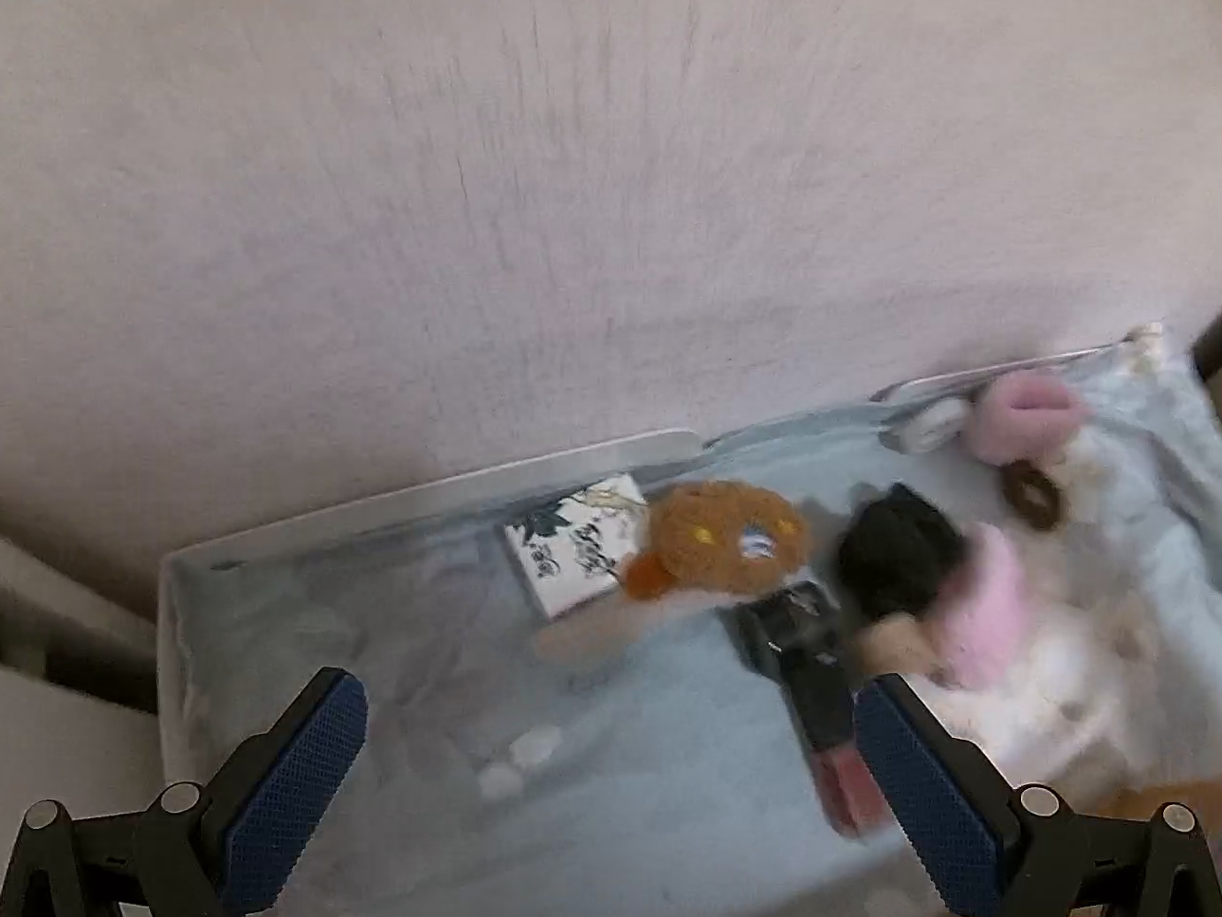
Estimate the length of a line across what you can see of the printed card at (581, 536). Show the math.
Real size ≈ 5.2 cm
Endpoints: (564, 496), (607, 594)
Size in the image = sqrt((607 - 564)^2 + (594 - 496)^2) = 107 px
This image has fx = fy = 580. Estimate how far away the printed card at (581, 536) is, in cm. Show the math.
Distance = focal length * real size / size in the image = 580 * 5.2 / 107 = 28.2 cm
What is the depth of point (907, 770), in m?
0.085
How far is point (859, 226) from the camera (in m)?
0.183
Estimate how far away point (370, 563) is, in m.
0.272
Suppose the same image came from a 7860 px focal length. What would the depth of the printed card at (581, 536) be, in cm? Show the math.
Distance = focal length * real size / size in the image = 7860 * 5.2 / 107 = 382.0 cm
